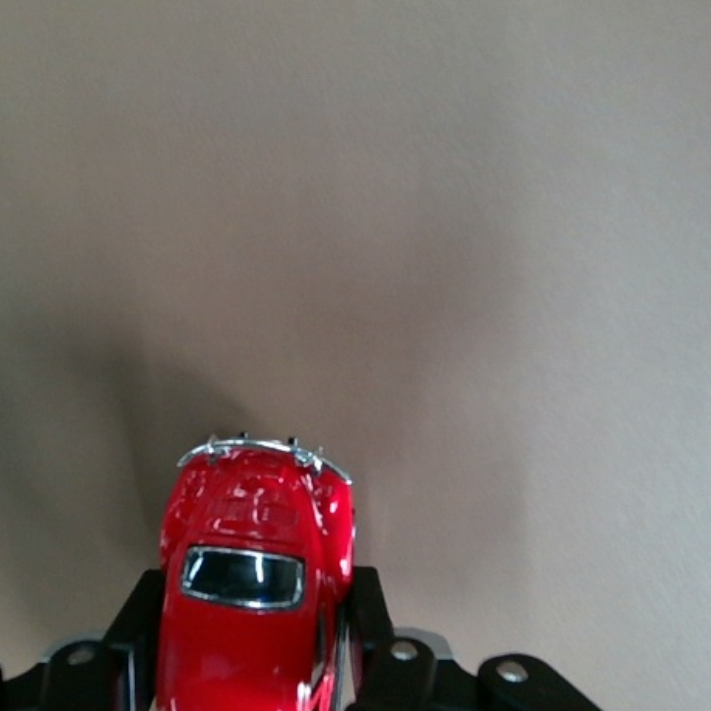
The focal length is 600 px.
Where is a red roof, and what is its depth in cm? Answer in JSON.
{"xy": [234, 663], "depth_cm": 11.7}
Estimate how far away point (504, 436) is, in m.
0.15
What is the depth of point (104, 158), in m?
0.15
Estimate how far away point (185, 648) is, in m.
0.12
